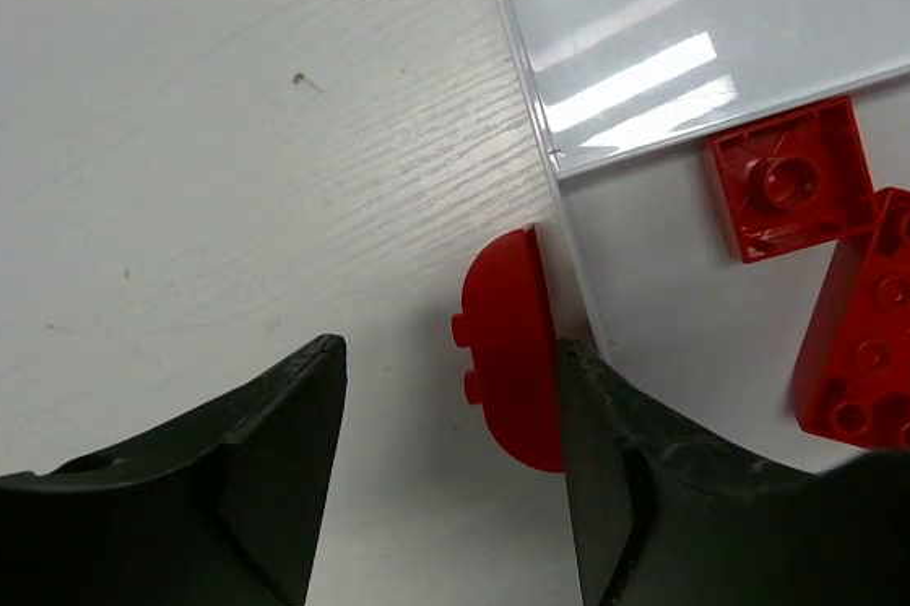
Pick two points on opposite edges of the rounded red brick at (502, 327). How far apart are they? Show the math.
True size ≈ 5.7 cm
Edges: (488, 245), (527, 465)
Apparent size = √((527 − 488)² + (465 − 245)²) = 223 px
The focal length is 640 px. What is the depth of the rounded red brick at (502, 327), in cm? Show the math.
Distance from the camera = focal length × true size / apparent size = 640 × 5.7 / 223 = 16.4 cm
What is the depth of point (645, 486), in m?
0.072
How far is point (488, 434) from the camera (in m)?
0.198
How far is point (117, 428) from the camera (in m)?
0.222
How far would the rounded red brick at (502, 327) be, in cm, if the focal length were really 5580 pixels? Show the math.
Distance from the camera = focal length × true size / apparent size = 5580 × 5.7 / 223 = 142.6 cm
